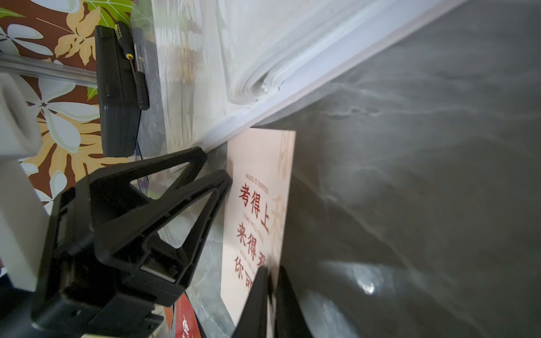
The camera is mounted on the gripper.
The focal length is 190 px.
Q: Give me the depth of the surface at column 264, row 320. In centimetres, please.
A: Estimated at 6.5 centimetres.
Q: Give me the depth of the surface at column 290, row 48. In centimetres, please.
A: Estimated at 6.7 centimetres.
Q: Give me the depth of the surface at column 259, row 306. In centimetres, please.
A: Estimated at 6.8 centimetres.
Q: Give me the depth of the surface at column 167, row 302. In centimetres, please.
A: Estimated at 12.1 centimetres.
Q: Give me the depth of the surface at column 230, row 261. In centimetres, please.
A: Estimated at 14.7 centimetres.
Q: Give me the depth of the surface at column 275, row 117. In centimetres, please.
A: Estimated at 10.5 centimetres.
